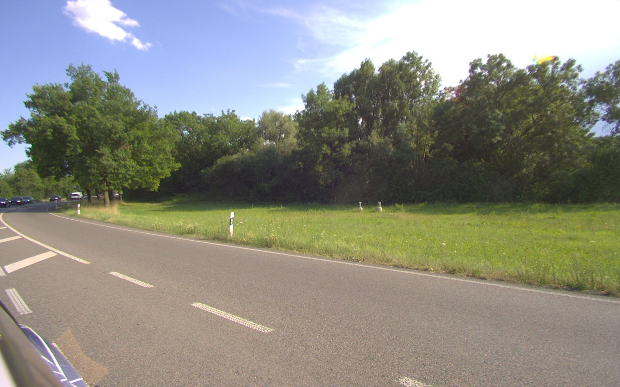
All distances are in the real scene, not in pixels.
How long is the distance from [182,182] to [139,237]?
57.6 metres

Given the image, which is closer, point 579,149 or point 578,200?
point 578,200

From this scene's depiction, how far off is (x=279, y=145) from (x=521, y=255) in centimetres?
5528

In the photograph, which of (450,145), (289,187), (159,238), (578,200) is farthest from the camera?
(289,187)

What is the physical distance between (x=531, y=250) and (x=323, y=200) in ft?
108

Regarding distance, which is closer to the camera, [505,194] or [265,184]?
[505,194]

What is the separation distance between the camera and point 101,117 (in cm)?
3200

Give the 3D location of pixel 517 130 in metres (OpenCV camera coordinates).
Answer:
(22.70, -6.42, 34.52)

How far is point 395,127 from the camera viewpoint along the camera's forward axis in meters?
48.3

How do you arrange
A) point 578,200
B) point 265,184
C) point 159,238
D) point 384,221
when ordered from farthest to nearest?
point 265,184 → point 578,200 → point 384,221 → point 159,238

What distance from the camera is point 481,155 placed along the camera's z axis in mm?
36963

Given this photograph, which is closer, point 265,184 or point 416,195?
point 416,195

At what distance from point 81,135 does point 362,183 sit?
3151cm

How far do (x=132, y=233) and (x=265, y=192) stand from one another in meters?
33.7

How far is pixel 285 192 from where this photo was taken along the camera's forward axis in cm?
4718

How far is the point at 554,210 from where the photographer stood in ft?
80.5

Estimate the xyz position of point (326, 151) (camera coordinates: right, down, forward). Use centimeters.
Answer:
(267, -493, 3941)

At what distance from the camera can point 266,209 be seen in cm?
3933

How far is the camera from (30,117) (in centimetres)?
2904

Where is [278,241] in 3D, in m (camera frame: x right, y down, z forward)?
(-0.85, 1.54, 10.33)

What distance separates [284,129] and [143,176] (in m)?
29.7

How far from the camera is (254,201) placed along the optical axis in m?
49.2

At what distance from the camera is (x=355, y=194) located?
40709 millimetres
